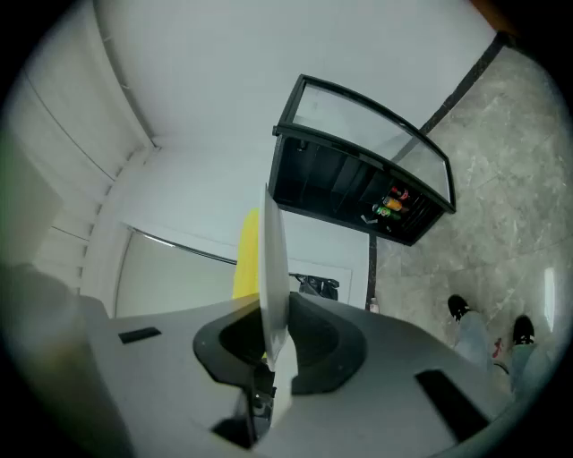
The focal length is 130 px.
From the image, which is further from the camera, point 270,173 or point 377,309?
point 377,309

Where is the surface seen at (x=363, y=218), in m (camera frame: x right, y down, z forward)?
(0.465, -0.056, 0.767)

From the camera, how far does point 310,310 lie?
0.081 m

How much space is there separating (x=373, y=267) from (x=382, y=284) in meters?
0.174

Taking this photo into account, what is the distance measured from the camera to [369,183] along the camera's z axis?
0.802 metres

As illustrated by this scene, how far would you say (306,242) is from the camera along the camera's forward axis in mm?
1066

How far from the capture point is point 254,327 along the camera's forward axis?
0.247 feet

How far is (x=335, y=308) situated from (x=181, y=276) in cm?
141.1

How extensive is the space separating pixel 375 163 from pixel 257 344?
0.633m

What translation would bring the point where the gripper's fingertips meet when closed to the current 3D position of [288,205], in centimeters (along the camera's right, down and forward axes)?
(1.5, -17.0, 58.8)

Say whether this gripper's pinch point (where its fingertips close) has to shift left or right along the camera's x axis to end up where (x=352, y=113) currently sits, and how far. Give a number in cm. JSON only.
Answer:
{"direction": "right", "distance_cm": 32.4}

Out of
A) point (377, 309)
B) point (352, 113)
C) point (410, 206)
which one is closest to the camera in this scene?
point (352, 113)

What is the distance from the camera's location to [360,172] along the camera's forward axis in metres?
0.768

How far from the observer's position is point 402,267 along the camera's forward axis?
841mm

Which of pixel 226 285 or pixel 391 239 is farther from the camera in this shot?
pixel 226 285

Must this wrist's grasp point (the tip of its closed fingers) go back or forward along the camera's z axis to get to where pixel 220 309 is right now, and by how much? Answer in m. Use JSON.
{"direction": "back", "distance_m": 0.037}

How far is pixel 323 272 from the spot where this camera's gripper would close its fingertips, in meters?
1.016

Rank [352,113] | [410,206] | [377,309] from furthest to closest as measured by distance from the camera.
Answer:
1. [377,309]
2. [410,206]
3. [352,113]

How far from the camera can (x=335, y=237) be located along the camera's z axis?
111.3 cm

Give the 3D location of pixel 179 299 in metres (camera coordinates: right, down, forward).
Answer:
(-0.969, 0.644, 0.945)

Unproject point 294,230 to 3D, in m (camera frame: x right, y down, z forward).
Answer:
(0.055, 0.020, 1.071)

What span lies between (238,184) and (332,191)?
0.783m

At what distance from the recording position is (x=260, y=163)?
3.953 feet

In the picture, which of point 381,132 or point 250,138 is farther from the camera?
point 250,138

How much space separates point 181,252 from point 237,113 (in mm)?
1314

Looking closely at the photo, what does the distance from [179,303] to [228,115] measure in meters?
1.689

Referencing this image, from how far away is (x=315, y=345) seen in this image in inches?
2.89
